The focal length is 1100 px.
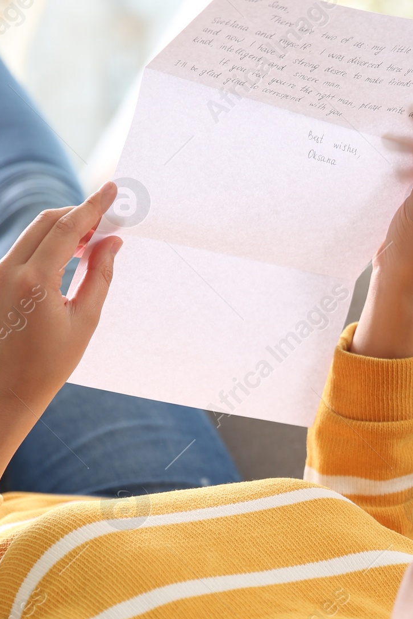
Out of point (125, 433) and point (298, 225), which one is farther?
point (125, 433)

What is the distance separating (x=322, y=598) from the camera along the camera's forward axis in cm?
78

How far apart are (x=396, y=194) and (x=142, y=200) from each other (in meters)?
0.20

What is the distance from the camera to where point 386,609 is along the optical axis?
2.59 feet

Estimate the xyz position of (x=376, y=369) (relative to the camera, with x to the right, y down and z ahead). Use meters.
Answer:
(0.15, 0.05, 0.94)

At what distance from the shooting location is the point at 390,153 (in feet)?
2.67

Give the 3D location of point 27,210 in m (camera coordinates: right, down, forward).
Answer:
(-0.20, -0.11, 1.23)

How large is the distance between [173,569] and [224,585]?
0.12 feet

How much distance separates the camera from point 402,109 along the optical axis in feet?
2.59

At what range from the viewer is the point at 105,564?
0.74 metres

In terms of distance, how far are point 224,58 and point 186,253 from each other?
0.48 ft

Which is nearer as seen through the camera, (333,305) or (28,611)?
(28,611)

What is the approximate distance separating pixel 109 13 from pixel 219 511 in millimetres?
1799

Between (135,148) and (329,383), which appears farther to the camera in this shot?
(329,383)

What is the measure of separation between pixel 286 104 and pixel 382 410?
0.30 m

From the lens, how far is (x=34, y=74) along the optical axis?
2501 mm

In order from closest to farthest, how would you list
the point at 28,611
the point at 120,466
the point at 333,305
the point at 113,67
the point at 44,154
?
the point at 28,611
the point at 333,305
the point at 120,466
the point at 44,154
the point at 113,67

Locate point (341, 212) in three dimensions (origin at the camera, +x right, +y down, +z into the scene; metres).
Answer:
(0.10, -0.07, 0.83)

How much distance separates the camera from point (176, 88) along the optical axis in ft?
2.51

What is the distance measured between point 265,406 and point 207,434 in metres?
0.28

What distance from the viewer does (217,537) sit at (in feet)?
2.63

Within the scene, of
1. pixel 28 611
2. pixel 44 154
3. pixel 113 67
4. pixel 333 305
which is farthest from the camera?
pixel 113 67

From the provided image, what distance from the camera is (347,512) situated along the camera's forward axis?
2.83 feet
